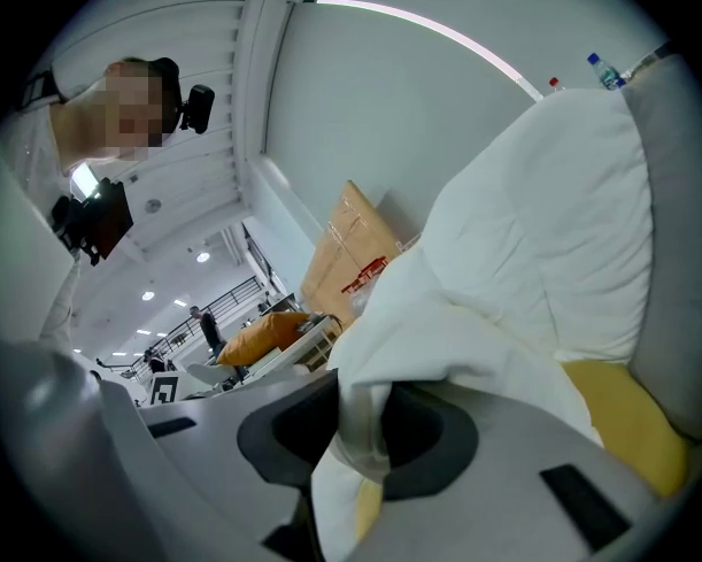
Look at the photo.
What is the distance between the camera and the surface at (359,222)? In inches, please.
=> 42.5 inches
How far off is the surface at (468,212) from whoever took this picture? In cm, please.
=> 27.2 centimetres
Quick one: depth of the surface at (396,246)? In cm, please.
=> 94.3 centimetres
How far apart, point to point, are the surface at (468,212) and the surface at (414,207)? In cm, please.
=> 83.6 centimetres
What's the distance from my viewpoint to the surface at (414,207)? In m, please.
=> 1.013 metres
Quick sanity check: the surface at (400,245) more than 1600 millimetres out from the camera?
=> no
